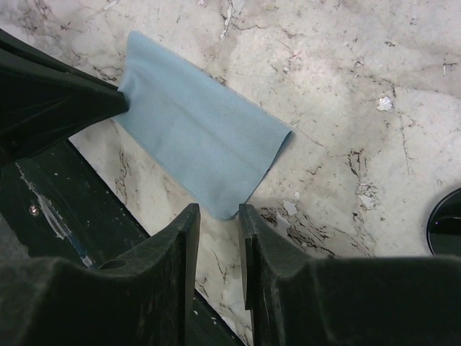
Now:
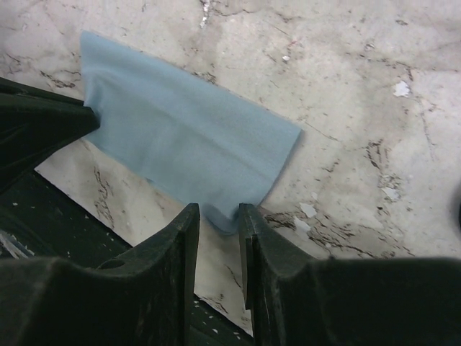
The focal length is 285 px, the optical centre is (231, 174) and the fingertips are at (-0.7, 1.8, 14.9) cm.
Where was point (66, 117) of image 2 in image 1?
[100, 96]
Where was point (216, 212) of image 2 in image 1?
[212, 199]
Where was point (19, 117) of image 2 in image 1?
[64, 90]
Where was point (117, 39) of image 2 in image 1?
[154, 43]
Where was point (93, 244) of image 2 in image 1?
[108, 217]
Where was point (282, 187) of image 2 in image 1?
[269, 183]
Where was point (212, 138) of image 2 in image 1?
[215, 132]
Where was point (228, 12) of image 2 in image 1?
[244, 27]
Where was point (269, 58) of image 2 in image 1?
[272, 67]
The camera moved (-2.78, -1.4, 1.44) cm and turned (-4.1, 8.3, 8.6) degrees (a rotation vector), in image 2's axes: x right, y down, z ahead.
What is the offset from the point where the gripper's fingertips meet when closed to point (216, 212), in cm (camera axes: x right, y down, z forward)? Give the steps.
In image 1: (212, 199)
Lens distortion: small
Without the rotation = (212, 199) rotated by (4.1, -8.3, -8.6) degrees = (173, 185)
Disparity in x = 173 - 216 = -43 px
Pixels from centre = 173 - 231 = -58 px
Depth = (focal length * move right - pixels from centre * move ahead) / disparity = (285 * (-2.78) - (-58) * 1.44) / (-43) = (-792.3 - (-83.52)) / (-43) = -708.78 / (-43) = 16.5 cm
Right of the camera = (x - centre x) * depth / focal length = (216 - 231) * 16.5 / 285 = -0.9 cm
Down from the camera = (y - centre y) * depth / focal length = (212 - 174) * 16.5 / 285 = 2.2 cm
Offset = (right, down, depth) - fingertips = (-0.9, 2.2, 16.5) - (-0.7, 1.8, 14.9) = (-0.2, 0.4, 1.6) cm
Between the fingers? maybe
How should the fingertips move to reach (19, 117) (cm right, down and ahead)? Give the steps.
In image 1: (64, 90)
Lens distortion: small
Without the rotation = (64, 90) rotated by (4.1, -8.3, -8.6) degrees = (-16, 90)
Disparity in x = -16 - 19 = -35 px
Pixels from centre = -16 - 231 = -247 px
Depth = (focal length * move right - pixels from centre * move ahead) / disparity = (285 * (-2.78) - (-247) * 1.44) / (-35) = (-792.3 - (-355.68)) / (-35) = -436.62 / (-35) = 12.5 cm
Right of the camera ≈ -9.5 cm
Down from the camera ≈ -2.6 cm
Offset = (right, down, depth) - fingertips = (-9.5, -2.6, 12.5) - (-0.7, 1.8, 14.9) = (-8.8, -4.4, -2.4) cm
Between the fingers? no
